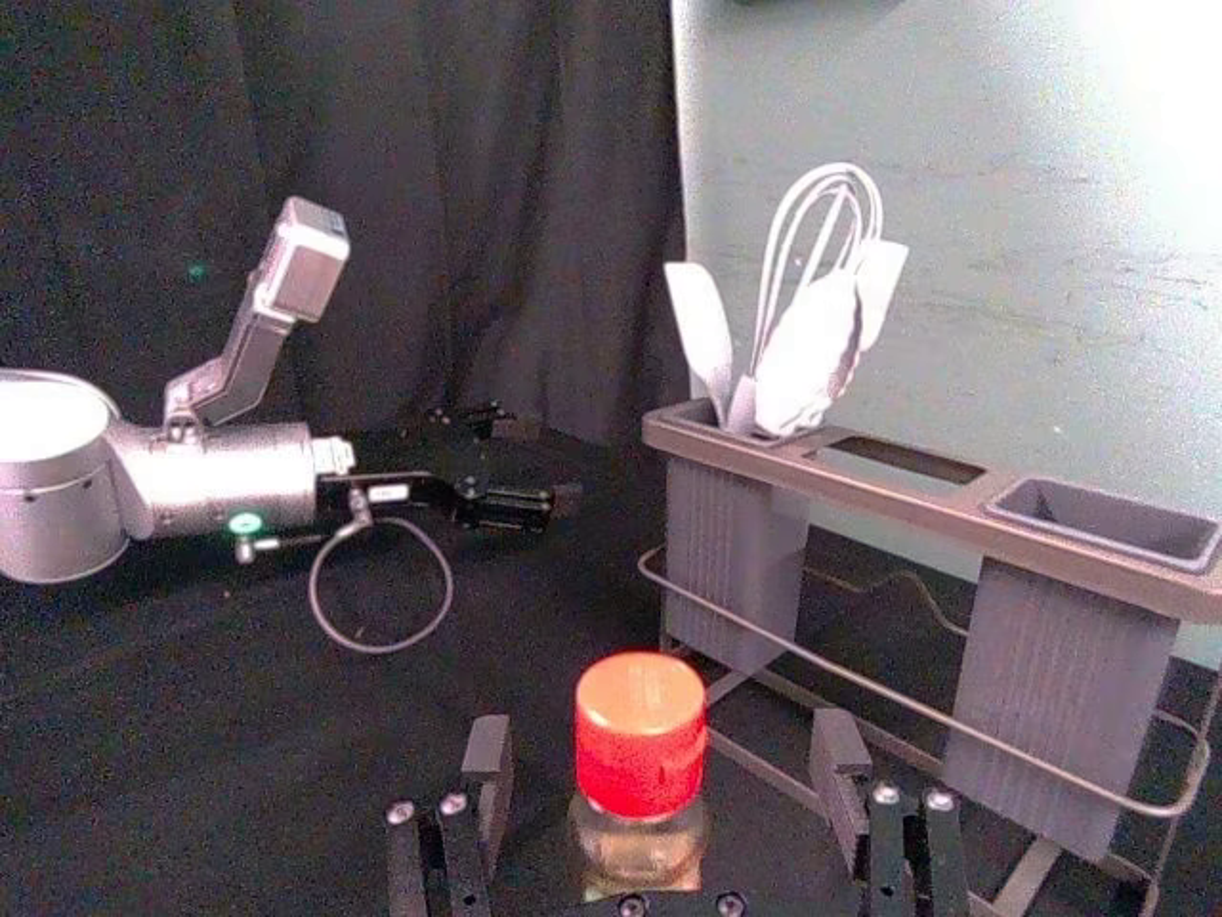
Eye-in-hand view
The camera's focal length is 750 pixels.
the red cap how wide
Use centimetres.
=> 2.9
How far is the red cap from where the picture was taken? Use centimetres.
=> 15.9
